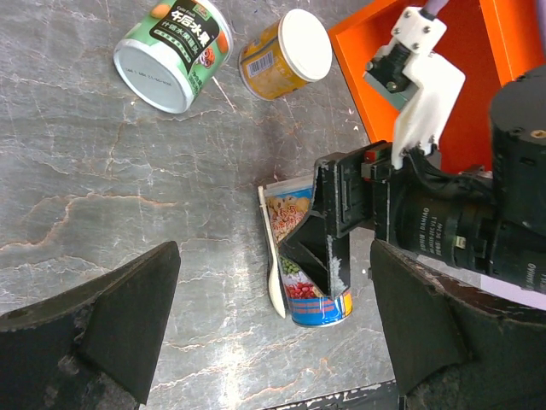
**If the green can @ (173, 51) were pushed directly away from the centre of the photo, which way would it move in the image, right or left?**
Left

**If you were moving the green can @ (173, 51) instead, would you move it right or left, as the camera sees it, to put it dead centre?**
Right

